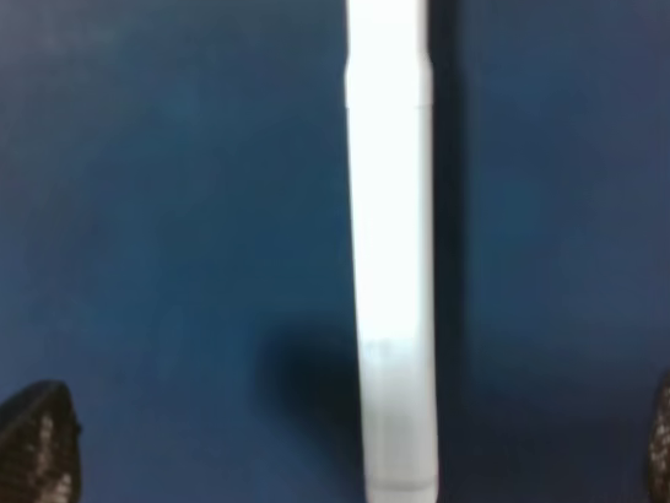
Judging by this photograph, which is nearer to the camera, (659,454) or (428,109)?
(659,454)

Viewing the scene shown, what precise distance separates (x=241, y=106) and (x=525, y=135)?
0.197 ft

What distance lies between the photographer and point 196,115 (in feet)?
0.52

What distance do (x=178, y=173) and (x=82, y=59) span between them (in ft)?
0.10

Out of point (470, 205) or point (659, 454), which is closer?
point (659, 454)

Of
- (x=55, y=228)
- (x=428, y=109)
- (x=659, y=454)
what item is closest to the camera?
(x=659, y=454)

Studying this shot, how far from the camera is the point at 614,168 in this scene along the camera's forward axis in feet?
0.52

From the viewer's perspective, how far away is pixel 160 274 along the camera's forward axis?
170 mm

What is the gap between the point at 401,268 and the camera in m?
0.15

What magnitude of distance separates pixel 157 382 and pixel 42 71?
0.07m

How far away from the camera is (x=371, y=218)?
148 millimetres

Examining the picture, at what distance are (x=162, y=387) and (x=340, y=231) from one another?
58 millimetres

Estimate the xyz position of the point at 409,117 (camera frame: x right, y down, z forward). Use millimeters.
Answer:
(14, -26, 142)

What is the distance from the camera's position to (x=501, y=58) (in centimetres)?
15.1

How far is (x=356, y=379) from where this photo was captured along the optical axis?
176mm

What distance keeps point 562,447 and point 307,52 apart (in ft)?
0.36

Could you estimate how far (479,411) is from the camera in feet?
0.58

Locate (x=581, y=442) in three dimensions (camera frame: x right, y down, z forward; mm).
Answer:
(58, 45, 178)

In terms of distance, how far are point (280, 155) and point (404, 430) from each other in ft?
0.21

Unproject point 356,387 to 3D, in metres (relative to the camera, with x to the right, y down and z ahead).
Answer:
(0.005, 0.032, 0.177)

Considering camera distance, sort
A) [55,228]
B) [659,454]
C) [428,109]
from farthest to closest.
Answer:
[55,228] → [428,109] → [659,454]

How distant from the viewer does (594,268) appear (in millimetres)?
165

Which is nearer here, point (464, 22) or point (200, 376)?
point (464, 22)
